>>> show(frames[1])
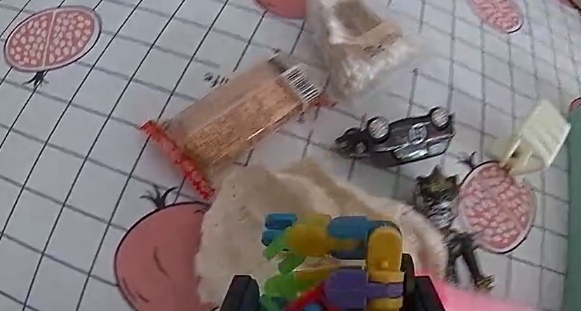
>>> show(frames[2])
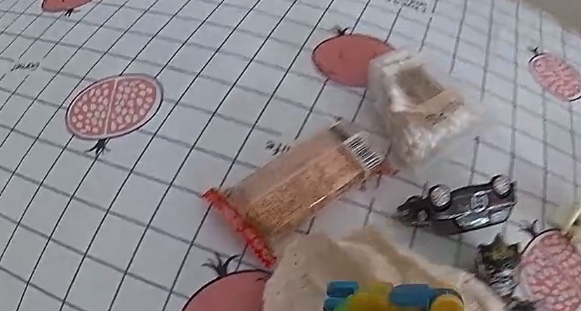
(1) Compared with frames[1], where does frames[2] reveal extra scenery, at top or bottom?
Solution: Top.
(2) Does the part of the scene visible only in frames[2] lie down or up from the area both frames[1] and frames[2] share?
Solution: Up.
